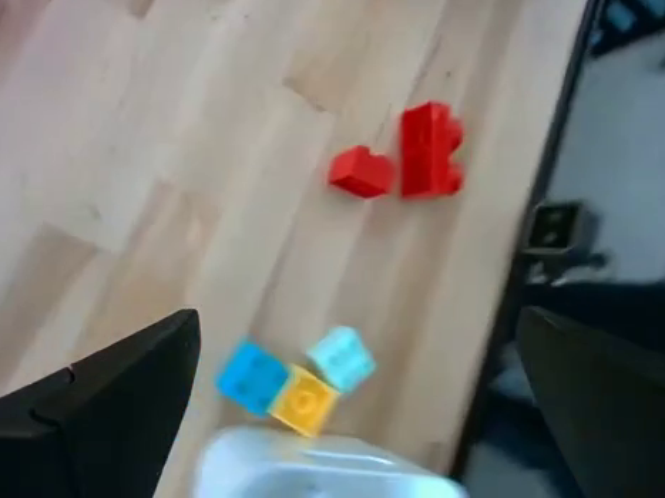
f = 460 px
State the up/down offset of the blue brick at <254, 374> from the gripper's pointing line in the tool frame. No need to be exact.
Down by 11 cm
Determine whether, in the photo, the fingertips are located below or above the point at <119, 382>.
Above
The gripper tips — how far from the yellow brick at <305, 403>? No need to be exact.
Approx. 19 cm
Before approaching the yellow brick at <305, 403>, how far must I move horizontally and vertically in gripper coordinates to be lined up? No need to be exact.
Left by 2 cm, down by 13 cm
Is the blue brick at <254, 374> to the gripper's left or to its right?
Left
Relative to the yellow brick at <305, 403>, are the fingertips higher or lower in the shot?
Higher
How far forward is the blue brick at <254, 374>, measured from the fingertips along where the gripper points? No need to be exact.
Approx. 13 cm
